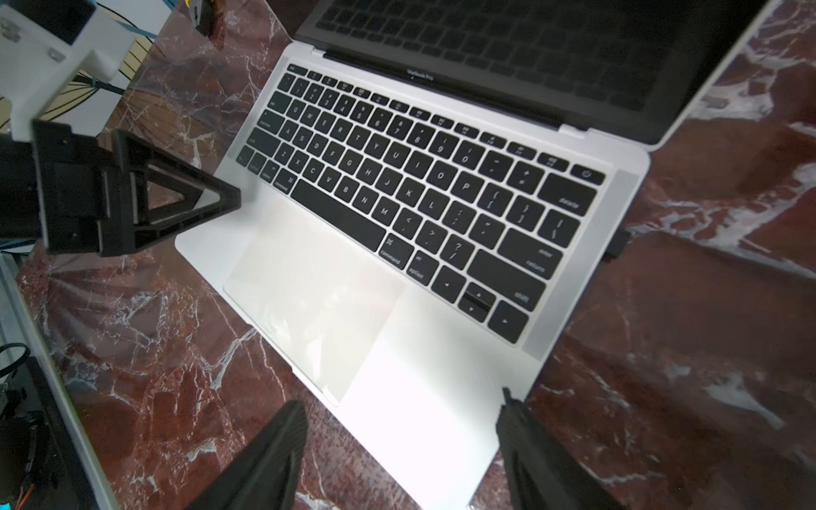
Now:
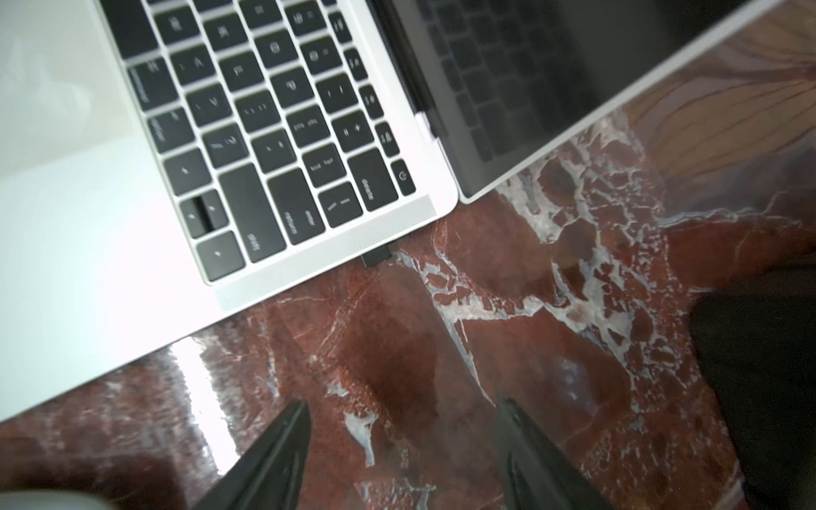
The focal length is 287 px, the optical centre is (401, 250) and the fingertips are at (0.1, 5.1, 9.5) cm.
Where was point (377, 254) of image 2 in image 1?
[617, 240]
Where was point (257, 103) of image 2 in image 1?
[456, 213]
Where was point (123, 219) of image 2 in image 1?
[435, 338]
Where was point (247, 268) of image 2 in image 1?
[531, 317]
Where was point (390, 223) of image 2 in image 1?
[607, 211]
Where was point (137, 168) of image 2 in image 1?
[421, 304]
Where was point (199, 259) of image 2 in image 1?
[496, 333]
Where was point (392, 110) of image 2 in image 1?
[540, 142]
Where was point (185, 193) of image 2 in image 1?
[457, 297]
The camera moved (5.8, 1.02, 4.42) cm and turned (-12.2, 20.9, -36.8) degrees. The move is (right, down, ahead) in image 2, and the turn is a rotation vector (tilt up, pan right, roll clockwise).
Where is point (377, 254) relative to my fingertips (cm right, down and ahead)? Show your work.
In image 1: (617, 240)
Lens distortion: small
Without the rotation = (617, 240) rotated by (12.2, -20.9, 36.8) degrees = (475, 269)
Shift in x = 475 - 377 = 98 px
Pixels from centre = 475 - 401 = 74 px
Depth = (focal length · move right - pixels from centre · move ahead) / shift = (287 · 5.8 - 74 · 4.42) / 98 = (1664.6 - 327.08) / 98 = 1337.52 / 98 = 13.6 cm
Right of the camera = (x - centre x) · depth / focal length = (377 - 401) · 13.6 / 287 = -1.1 cm
Down from the camera = (y - centre y) · depth / focal length = (254 - 250) · 13.6 / 287 = 0.2 cm
Offset = (right, down, depth) - fingertips = (-1.1, 0.2, 13.6) - (0.1, 5.1, 9.5) = (-1.2, -4.9, 4.1) cm
Between the fingers? no
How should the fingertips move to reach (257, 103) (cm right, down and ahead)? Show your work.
In image 1: (456, 213)
Lens distortion: small
Without the rotation = (456, 213) rotated by (12.2, -20.9, 36.8) degrees = (388, 162)
Shift in x = 388 - 257 = 131 px
Pixels from centre = 388 - 401 = -13 px
Depth = (focal length · move right - pixels from centre · move ahead) / shift = (287 · 5.8 - (-13) · 4.42) / 131 = (1664.6 - (-57.46)) / 131 = 1722.06 / 131 = 13.1 cm
Right of the camera ≈ -6.6 cm
Down from the camera ≈ -6.3 cm
Offset = (right, down, depth) - fingertips = (-6.6, -6.3, 13.1) - (0.1, 5.1, 9.5) = (-6.7, -11.4, 3.6) cm
Between the fingers? no
